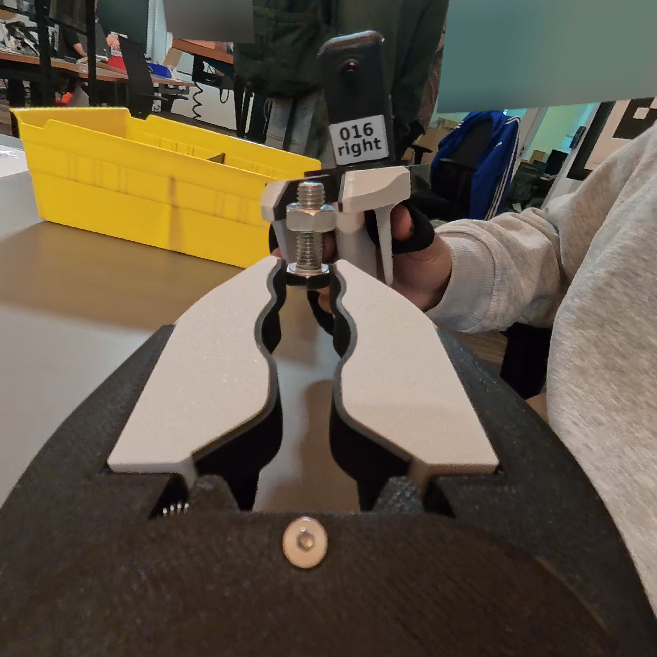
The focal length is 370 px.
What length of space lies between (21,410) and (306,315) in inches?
8.45

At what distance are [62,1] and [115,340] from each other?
1346mm

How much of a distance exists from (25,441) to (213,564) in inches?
7.22

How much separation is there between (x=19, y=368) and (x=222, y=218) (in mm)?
207

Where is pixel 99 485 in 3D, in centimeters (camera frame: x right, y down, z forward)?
(-3.7, 2.5, 6.2)

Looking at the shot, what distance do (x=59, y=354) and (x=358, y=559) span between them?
24.5 cm

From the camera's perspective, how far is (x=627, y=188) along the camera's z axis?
25.9 cm

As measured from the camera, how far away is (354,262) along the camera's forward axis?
20.7 cm

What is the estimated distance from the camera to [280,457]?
0.702 ft

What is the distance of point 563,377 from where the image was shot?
247mm

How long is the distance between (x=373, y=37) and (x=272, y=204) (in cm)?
15.9

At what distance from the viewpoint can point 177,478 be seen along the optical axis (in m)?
0.065

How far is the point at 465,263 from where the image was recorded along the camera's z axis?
0.288 m

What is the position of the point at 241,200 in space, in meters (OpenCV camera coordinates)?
(-0.084, -0.124, 0.340)

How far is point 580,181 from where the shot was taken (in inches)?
30.63

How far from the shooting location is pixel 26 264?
29.2cm

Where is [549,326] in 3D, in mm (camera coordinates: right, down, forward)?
(209, -6, 369)

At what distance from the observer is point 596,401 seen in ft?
0.733
